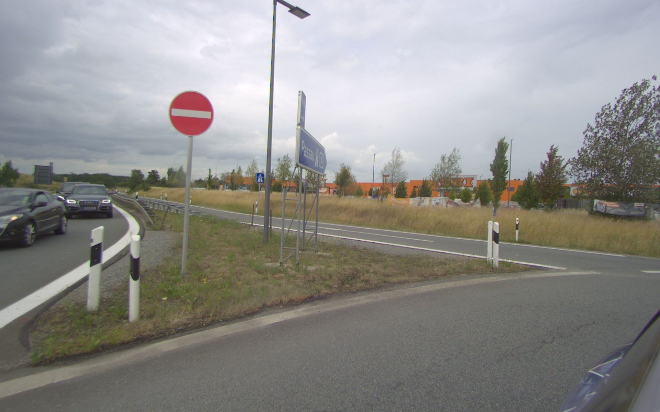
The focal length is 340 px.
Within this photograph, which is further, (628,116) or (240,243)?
(628,116)

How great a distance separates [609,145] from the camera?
25.1 metres

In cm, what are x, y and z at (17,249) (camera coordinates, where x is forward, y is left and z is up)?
(777, 702, -104)

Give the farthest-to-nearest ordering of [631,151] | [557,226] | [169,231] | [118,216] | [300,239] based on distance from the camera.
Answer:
[631,151], [557,226], [118,216], [169,231], [300,239]

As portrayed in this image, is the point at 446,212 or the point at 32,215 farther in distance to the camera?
the point at 446,212

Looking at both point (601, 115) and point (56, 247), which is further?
point (601, 115)

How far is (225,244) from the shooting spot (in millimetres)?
9667

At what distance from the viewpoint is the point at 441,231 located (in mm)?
16613

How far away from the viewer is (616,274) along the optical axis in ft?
24.6

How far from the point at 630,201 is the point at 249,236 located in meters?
28.5

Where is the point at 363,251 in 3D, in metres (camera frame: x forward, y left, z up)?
(9.70, -1.08, -1.34)

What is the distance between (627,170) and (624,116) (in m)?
4.71

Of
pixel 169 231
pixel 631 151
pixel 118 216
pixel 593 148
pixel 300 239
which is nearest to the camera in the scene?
pixel 300 239

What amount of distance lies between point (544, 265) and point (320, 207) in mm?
22162

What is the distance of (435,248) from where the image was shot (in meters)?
10.3

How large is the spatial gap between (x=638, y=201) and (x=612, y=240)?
13152mm

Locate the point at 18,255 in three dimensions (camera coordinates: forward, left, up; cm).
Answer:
(713, 641, -108)

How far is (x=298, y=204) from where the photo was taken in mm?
32683

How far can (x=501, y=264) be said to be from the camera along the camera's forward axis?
26.1 ft

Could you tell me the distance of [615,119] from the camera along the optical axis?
1017 inches

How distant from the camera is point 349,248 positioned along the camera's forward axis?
9.66 meters

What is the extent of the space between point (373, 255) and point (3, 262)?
308 inches

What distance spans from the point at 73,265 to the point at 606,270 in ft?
37.8
